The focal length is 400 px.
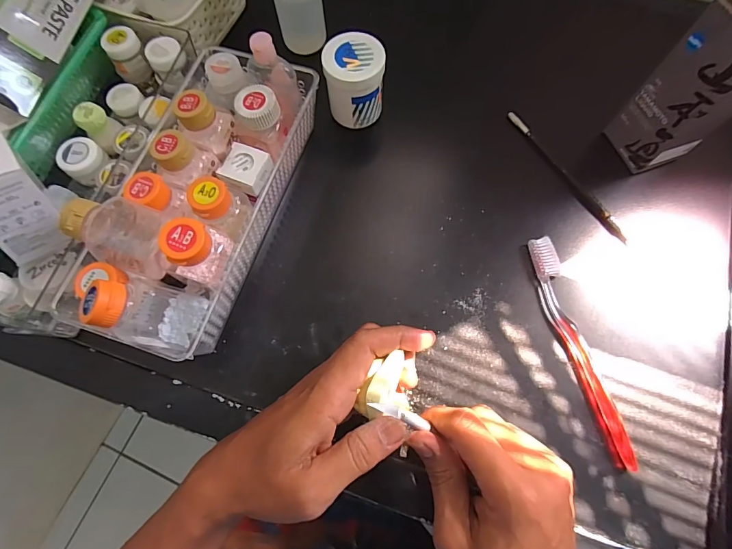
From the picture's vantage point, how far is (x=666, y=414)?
0.310 meters

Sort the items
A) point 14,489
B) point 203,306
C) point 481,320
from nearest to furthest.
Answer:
point 203,306, point 481,320, point 14,489

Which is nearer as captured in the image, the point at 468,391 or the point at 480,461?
the point at 480,461

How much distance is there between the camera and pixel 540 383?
0.320 meters

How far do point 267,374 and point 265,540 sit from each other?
0.633ft

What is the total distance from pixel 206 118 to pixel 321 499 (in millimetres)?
297

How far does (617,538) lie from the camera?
0.936 ft

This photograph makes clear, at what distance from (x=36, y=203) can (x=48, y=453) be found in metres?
0.744

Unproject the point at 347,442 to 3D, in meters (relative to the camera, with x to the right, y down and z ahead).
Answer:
(-0.011, 0.102, 0.242)

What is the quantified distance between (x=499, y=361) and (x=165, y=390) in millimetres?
273

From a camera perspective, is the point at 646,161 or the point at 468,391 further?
the point at 646,161

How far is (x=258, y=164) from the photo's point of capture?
33.7 cm

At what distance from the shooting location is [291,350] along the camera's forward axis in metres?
0.334

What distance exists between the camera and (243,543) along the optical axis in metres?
0.397

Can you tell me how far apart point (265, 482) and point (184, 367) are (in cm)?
14.0

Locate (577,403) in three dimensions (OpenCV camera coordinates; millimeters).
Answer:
(167, 102, 315)

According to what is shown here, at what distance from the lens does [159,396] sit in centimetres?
31.9

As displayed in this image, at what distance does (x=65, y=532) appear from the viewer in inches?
33.75

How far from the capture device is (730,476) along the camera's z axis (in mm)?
294

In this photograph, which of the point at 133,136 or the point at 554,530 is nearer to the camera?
the point at 554,530

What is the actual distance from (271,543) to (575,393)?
1.047 ft

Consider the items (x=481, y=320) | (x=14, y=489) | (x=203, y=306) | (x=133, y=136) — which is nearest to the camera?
(x=203, y=306)

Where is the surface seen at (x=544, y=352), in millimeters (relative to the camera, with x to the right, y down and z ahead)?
(147, 64, 326)
